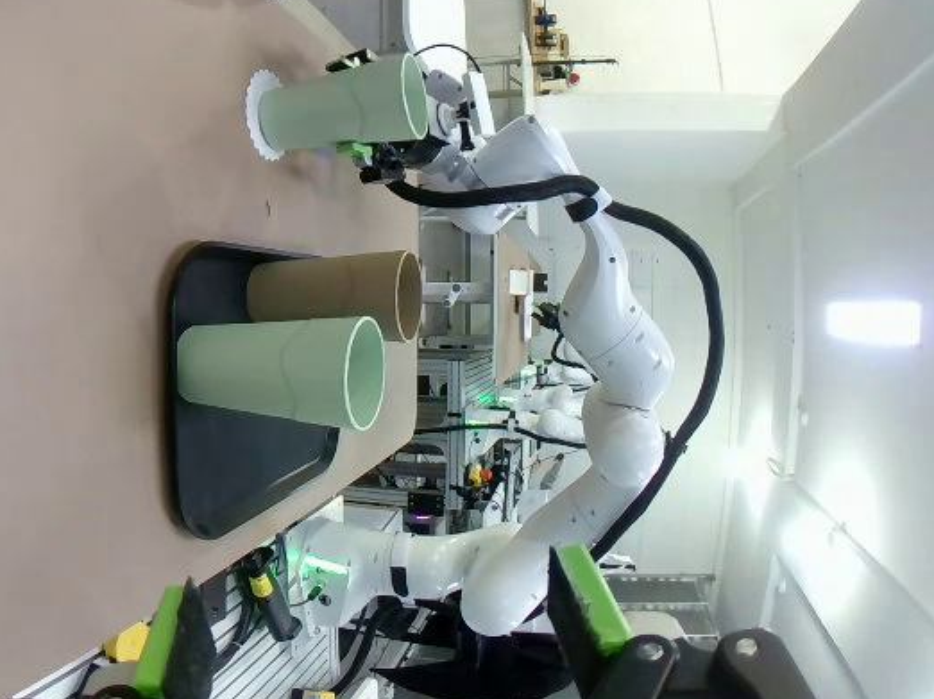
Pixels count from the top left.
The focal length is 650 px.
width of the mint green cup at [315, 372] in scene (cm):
6.7
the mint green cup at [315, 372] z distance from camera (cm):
43.5
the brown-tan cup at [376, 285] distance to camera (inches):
22.0
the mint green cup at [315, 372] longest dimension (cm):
16.3
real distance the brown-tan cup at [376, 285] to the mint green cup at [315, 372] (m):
0.145
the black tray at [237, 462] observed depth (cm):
60.6
